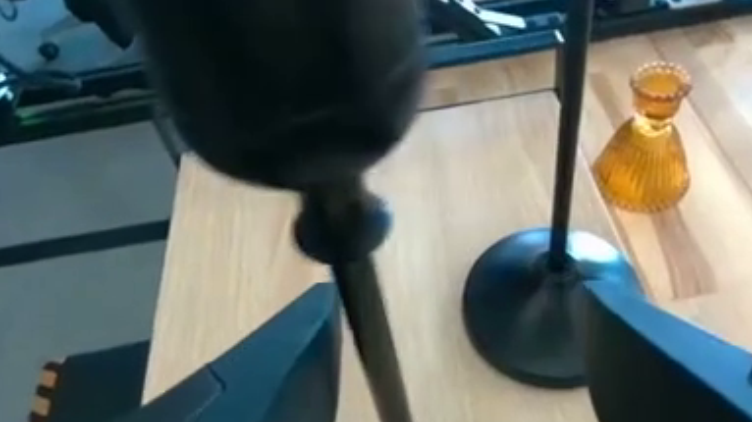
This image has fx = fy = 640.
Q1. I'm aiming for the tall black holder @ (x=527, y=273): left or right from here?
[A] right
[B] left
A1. A

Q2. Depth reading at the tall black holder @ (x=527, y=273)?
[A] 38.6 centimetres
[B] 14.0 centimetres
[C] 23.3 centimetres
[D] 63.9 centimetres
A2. C

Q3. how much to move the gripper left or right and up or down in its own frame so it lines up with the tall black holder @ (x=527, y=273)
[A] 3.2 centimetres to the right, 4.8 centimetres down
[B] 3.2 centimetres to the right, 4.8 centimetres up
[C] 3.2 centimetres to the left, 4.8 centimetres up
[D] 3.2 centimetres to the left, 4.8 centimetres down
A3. A

